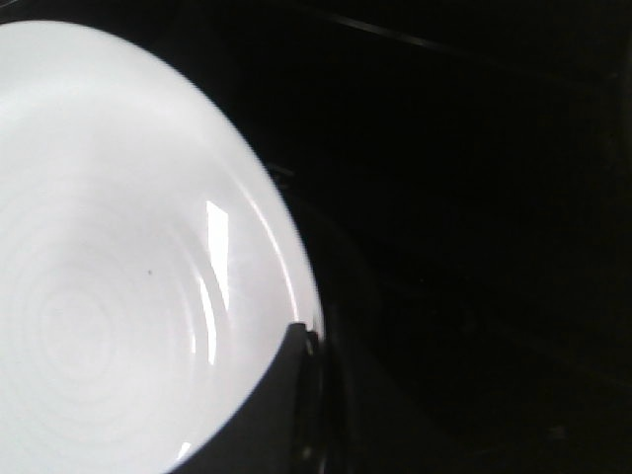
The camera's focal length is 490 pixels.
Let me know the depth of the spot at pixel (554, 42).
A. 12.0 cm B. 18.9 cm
B
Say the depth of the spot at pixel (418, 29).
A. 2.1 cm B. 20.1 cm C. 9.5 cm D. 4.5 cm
B
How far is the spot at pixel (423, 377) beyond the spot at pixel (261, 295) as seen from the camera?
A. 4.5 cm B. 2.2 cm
A
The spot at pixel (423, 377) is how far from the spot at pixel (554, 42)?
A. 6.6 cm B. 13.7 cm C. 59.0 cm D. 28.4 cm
B
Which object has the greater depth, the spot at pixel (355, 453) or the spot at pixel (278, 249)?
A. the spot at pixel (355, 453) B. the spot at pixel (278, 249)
B
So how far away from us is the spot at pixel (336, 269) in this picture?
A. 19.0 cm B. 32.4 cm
A
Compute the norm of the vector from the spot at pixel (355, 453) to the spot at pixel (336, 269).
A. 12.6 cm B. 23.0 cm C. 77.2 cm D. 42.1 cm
A
